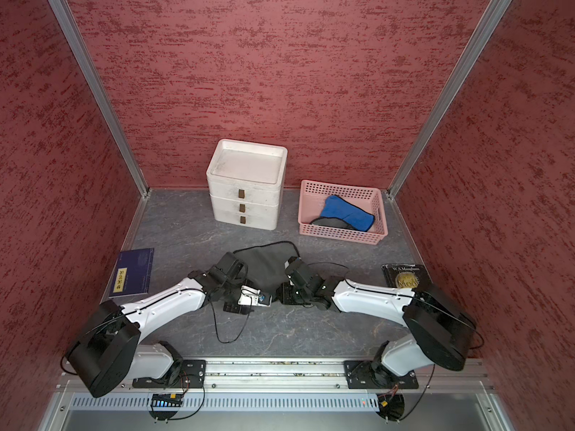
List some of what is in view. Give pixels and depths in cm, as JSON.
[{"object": "blue grey dishcloth", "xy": [337, 212], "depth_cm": 114.1}, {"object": "white three-drawer storage unit", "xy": [246, 179], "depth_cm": 92.7}, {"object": "purple book", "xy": [133, 277], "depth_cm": 93.8}]
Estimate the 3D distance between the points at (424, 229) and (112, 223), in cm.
124.0
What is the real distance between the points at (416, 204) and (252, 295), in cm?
83.9
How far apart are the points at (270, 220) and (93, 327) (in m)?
0.72
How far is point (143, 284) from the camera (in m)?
0.92
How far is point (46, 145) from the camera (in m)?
0.69
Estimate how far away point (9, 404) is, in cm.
59.3
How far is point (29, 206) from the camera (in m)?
0.64
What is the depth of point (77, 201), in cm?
81.3
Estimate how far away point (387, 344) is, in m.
0.67
